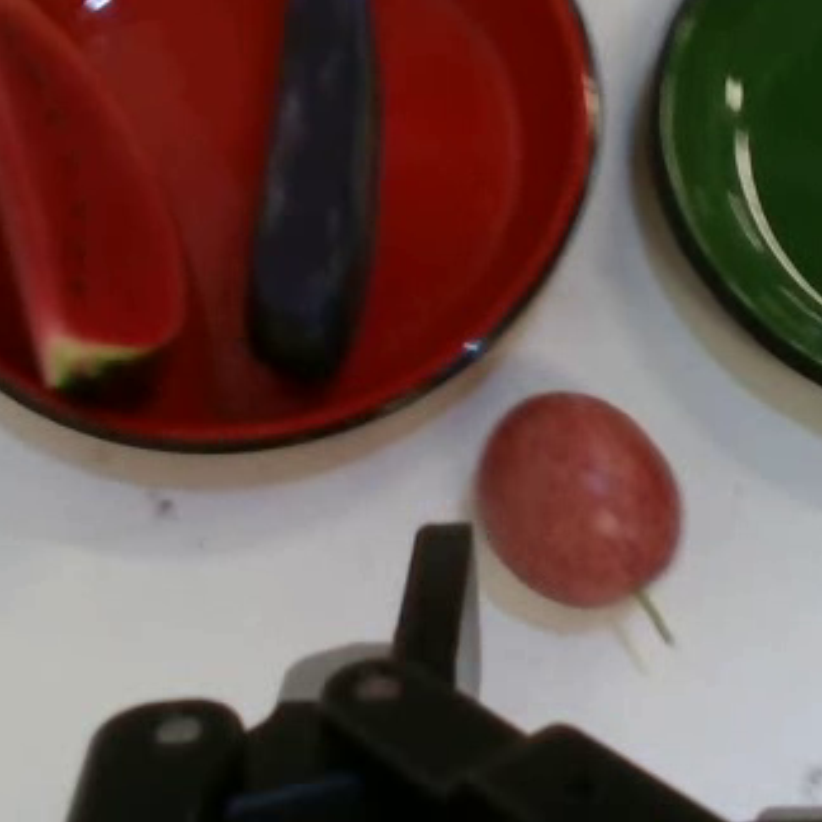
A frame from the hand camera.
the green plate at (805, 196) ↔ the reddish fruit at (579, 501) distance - 6.2 inches
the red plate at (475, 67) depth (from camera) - 22.0 inches
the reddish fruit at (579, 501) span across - 2.6 inches
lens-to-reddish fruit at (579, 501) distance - 17.2 inches
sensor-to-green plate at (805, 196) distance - 20.9 inches
